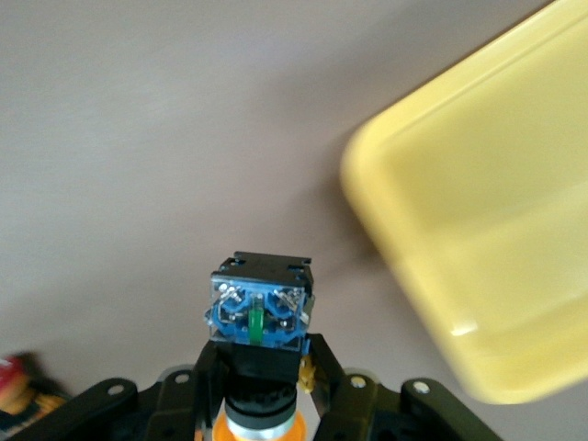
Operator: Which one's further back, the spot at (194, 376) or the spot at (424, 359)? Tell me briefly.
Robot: The spot at (424, 359) is deeper.
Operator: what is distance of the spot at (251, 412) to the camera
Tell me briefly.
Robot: The spot at (251, 412) sits about 125mm away.
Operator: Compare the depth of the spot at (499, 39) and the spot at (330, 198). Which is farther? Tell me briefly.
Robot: The spot at (330, 198) is deeper.
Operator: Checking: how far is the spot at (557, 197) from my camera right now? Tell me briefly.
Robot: That's 240mm.
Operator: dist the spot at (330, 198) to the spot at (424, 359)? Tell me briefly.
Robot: Straight line: 162mm.
